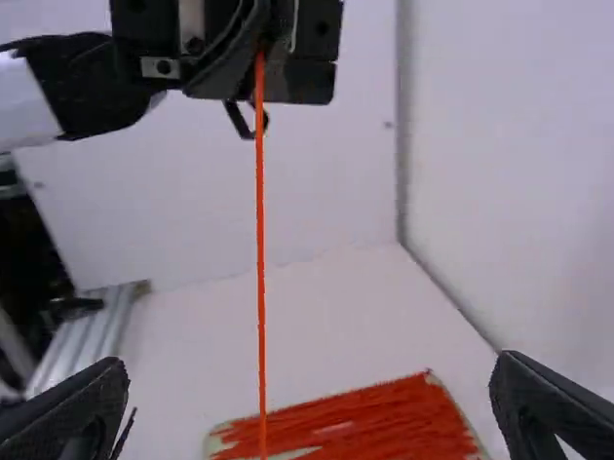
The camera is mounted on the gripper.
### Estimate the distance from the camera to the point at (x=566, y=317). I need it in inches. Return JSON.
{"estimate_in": 20.2}

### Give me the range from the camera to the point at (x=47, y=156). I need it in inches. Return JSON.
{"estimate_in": 28.5}

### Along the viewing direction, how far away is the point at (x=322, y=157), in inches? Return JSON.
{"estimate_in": 33.4}

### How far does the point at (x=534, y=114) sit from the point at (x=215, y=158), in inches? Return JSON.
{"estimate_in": 22.5}

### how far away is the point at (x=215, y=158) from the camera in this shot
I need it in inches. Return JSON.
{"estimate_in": 31.3}

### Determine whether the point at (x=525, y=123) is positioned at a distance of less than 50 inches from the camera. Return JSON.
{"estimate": true}

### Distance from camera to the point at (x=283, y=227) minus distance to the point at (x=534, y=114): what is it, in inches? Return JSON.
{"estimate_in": 15.5}

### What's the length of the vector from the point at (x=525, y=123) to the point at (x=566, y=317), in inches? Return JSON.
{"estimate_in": 10.7}

